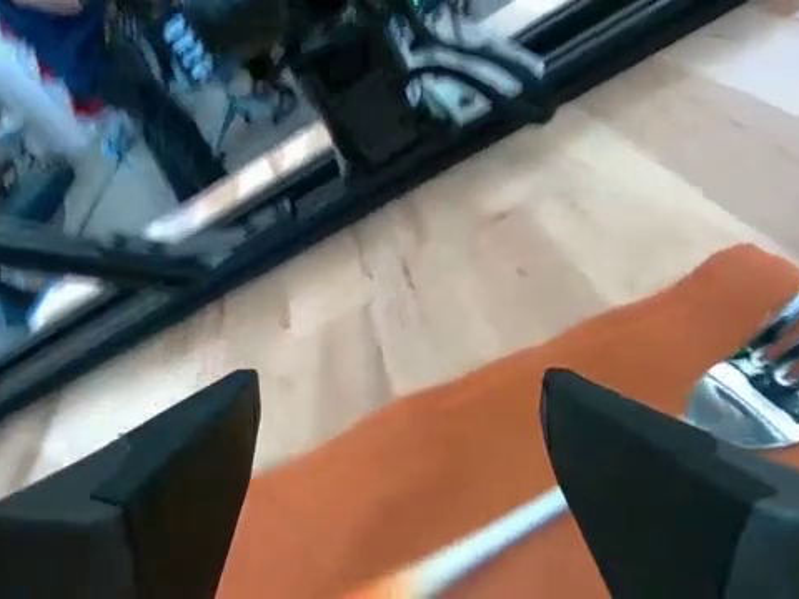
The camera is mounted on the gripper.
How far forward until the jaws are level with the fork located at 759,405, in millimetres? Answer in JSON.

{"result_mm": 15}

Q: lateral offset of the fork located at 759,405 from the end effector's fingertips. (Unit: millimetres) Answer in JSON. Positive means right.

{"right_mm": 85}

